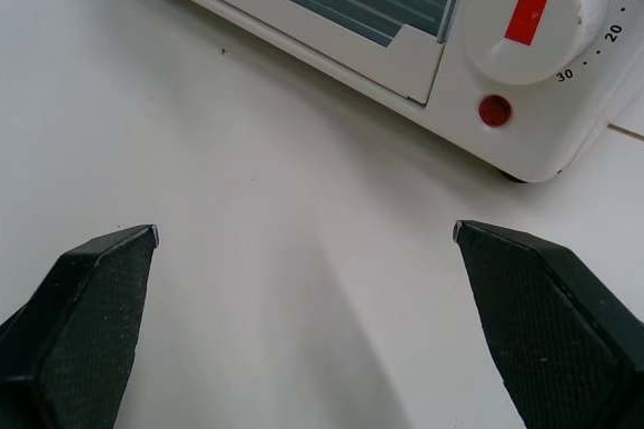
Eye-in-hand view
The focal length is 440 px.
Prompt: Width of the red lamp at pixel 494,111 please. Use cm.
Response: 1.2 centimetres

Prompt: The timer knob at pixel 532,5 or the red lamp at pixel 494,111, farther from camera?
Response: the red lamp

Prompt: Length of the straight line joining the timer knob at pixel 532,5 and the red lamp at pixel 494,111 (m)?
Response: 0.042 metres

